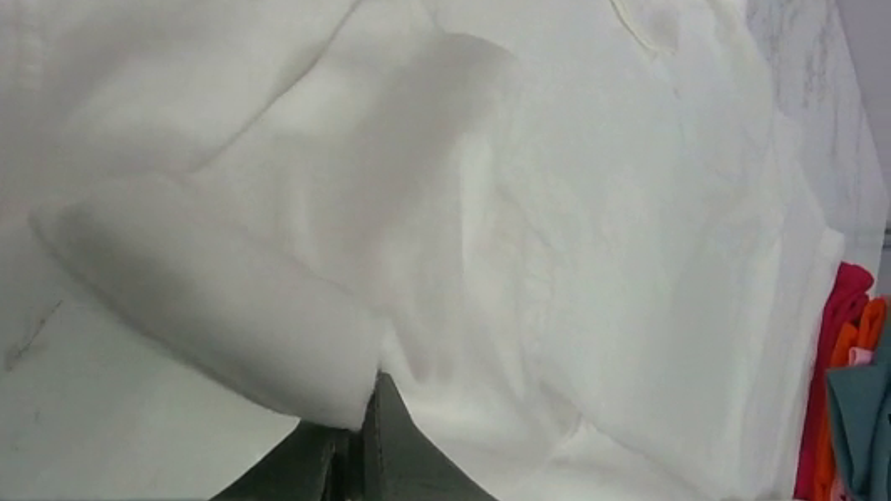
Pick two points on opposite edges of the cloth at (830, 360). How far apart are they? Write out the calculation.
Real size ≈ 22.0 cm
Edges: (794, 495), (856, 267)
Size in the image = √((856 - 794)² + (495 - 267)²) = 236 px
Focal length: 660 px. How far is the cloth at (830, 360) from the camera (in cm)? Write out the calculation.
Distance = focal length × real size / size in the image = 660 × 22.0 / 236 = 61.5 cm
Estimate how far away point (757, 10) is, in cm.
46.0
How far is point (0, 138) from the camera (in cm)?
14.5
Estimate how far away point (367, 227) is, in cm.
21.2
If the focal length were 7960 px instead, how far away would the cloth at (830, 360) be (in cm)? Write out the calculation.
Distance = focal length × real size / size in the image = 7960 × 22.0 / 236 = 742.0 cm
